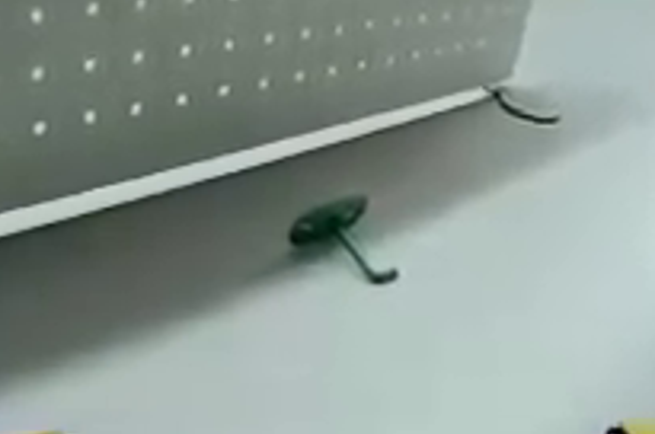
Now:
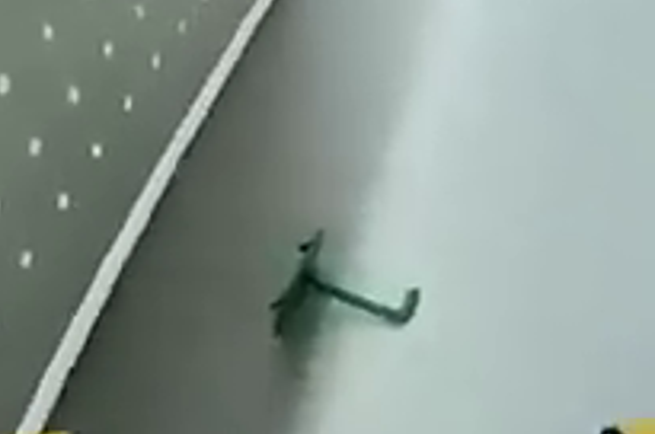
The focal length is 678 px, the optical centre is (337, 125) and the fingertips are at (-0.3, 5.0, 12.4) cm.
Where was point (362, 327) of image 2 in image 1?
[348, 272]
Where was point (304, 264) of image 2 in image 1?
[338, 220]
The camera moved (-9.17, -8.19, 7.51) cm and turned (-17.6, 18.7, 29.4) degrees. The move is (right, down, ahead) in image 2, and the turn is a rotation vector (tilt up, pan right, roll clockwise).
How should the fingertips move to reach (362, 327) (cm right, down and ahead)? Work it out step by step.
Same point in image 1: (348, 272)
Lens distortion: small
Corrected for the turn = (348, 272) rotated by (17.6, -18.7, -29.4) degrees = (150, 103)
Shift in y = 103 - 327 = -224 px
Pixels from centre = 103 - 125 = -22 px
Depth = (focal length * move down - pixels from centre * move ahead) / shift = (678 * (-8.19) - (-22) * 7.51) / (-224) = (-5552.82 - (-165.22)) / (-224) = -5387.6 / (-224) = 24.1 cm
Right of the camera: about 0.9 cm
Down from the camera: about 7.4 cm
Offset = (right, down, depth) - fingertips = (0.9, 7.4, 24.1) - (-0.3, 5.0, 12.4) = (1.2, 2.4, 11.7) cm
If I closed now, would that point be between the fingertips? no
